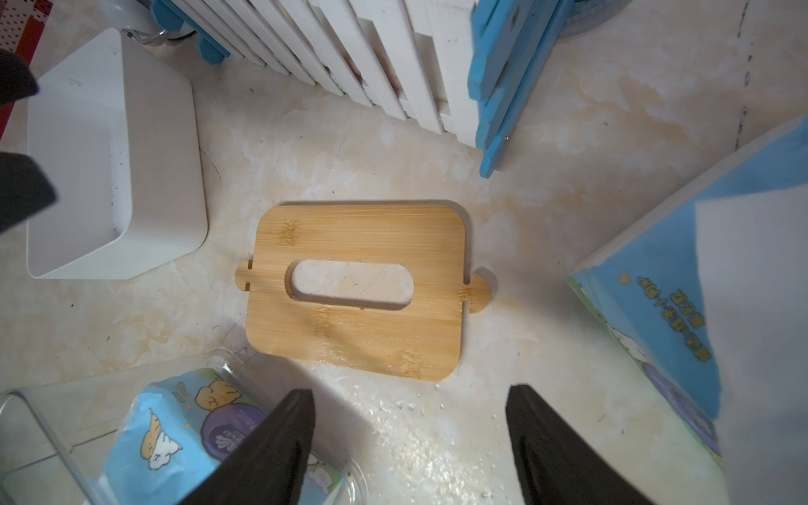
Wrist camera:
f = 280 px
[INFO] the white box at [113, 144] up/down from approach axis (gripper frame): up by 4.4 centimetres
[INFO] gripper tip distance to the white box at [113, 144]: 41.9 centimetres
